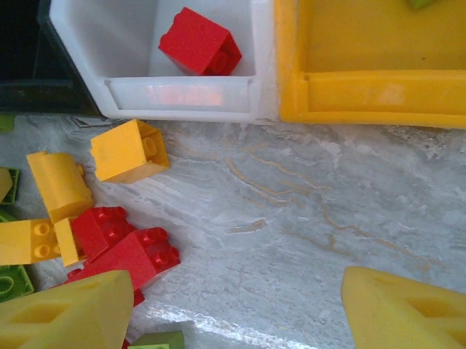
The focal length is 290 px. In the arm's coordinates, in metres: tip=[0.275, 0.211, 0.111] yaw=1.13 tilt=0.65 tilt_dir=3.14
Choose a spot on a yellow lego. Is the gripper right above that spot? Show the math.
Yellow lego: at (128, 153)
Where the gripper would land: (281, 248)
Error right in the image ≈ -0.092 m
Error up in the image ≈ 0.063 m
Image right, in the arm's axes = (cos(yaw), sin(yaw)) = (cos(1.13), sin(1.13)) = (0.427, 0.904)
Image up, in the arm's axes = (-sin(yaw), cos(yaw)) = (-0.904, 0.427)
Move = error right * image right + error up * image up = -0.092 * (0.427, 0.904) + 0.063 * (-0.904, 0.427) = (-0.096, -0.056) m
Goal = tip + move = (0.275, 0.211) + (-0.096, -0.056) = (0.179, 0.155) m
Distance to move = sqrt((-0.096)^2 + (-0.056)^2) = 0.111 m
Lined up (within 0.02 m)? 0.111 >= 0.02, so no
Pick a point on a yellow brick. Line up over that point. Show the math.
Yellow brick: at (65, 194)
Where the gripper would land: (281, 248)
Error right in the image ≈ -0.149 m
Error up in the image ≈ 0.038 m
Image right, in the arm's axes = (cos(yaw), sin(yaw)) = (cos(1.13), sin(1.13)) = (0.427, 0.904)
Image up, in the arm's axes = (-sin(yaw), cos(yaw)) = (-0.904, 0.427)
Move = error right * image right + error up * image up = -0.149 * (0.427, 0.904) + 0.038 * (-0.904, 0.427) = (-0.098, -0.118) m
Goal = tip + move = (0.275, 0.211) + (-0.098, -0.118) = (0.177, 0.093) m
Distance to move = sqrt((-0.098)^2 + (-0.118)^2) = 0.153 m
Lined up to begin with (within 0.02 m)? 0.153 >= 0.02, so no
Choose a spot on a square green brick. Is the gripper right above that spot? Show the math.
Square green brick: at (15, 283)
Where the gripper would land: (281, 248)
Error right in the image ≈ -0.209 m
Error up in the image ≈ -0.030 m
Image right, in the arm's axes = (cos(yaw), sin(yaw)) = (cos(1.13), sin(1.13)) = (0.427, 0.904)
Image up, in the arm's axes = (-sin(yaw), cos(yaw)) = (-0.904, 0.427)
Move = error right * image right + error up * image up = -0.209 * (0.427, 0.904) + (-0.030) * (-0.904, 0.427) = (-0.062, -0.202) m
Goal = tip + move = (0.275, 0.211) + (-0.062, -0.202) = (0.213, 0.009) m
Distance to move = sqrt((-0.062)^2 + (-0.202)^2) = 0.211 m
Lined up (within 0.02 m)? 0.211 >= 0.02, so no
